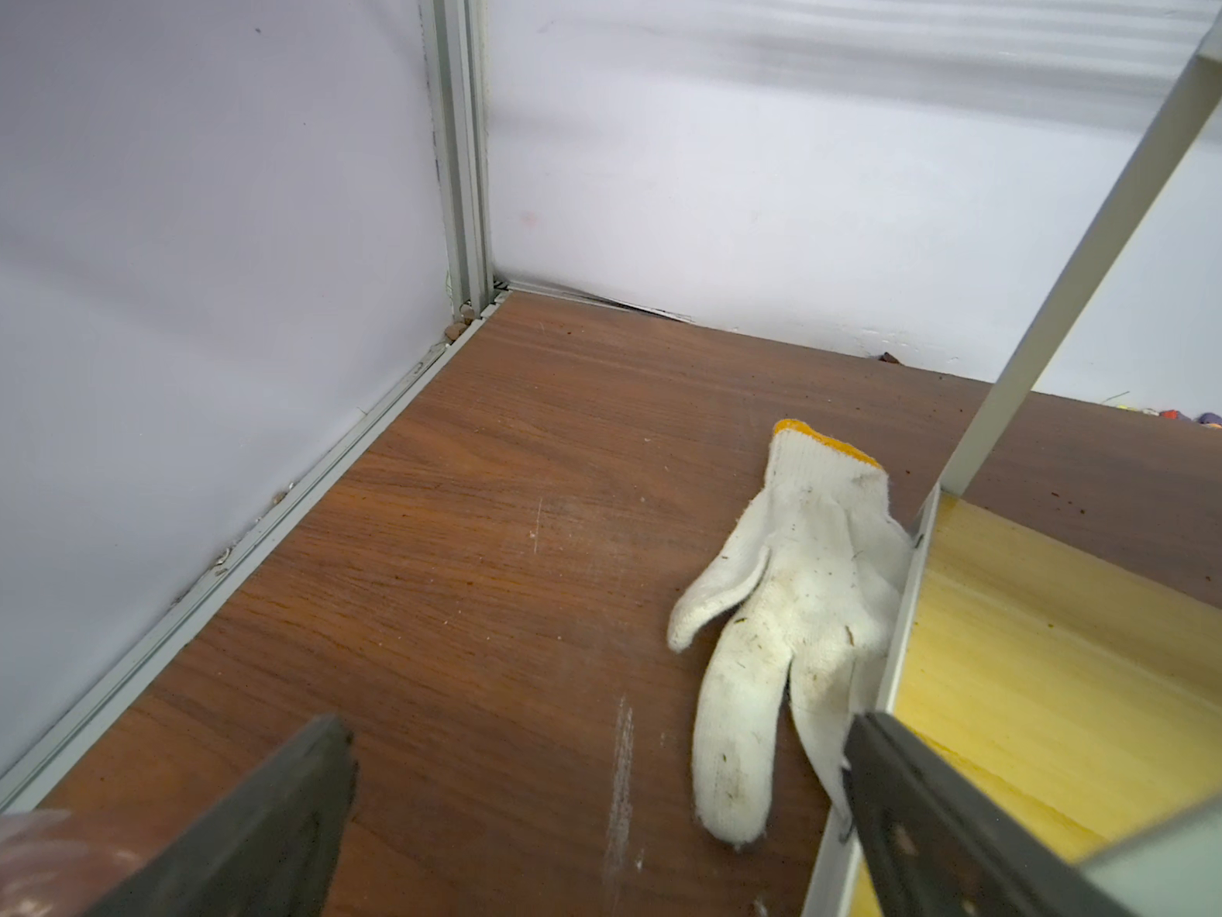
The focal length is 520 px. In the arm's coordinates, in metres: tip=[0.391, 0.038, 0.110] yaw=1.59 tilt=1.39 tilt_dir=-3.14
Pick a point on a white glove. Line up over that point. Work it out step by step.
White glove: at (815, 556)
Where the gripper would land: (569, 912)
Offset right in the picture ~ 0.107 m
Offset up in the picture ~ 0.114 m
Picture right, in the arm's axes = (cos(yaw), sin(yaw)) = (cos(1.59), sin(1.59)) = (-0.019, 1.000)
Picture up, in the arm's axes = (-sin(yaw), cos(yaw)) = (-1.000, -0.019)
Move = offset right * picture right + offset up * picture up = 0.107 * (-0.019, 1.000) + 0.114 * (-1.000, -0.019) = (-0.116, 0.105) m
New position = tip + move = (0.391, 0.038) + (-0.116, 0.105) = (0.275, 0.143) m
Distance to move = sqrt((-0.116)**2 + 0.105**2) = 0.156 m
Lined up before moving (within 0.02 m)? 0.156 >= 0.02, so no
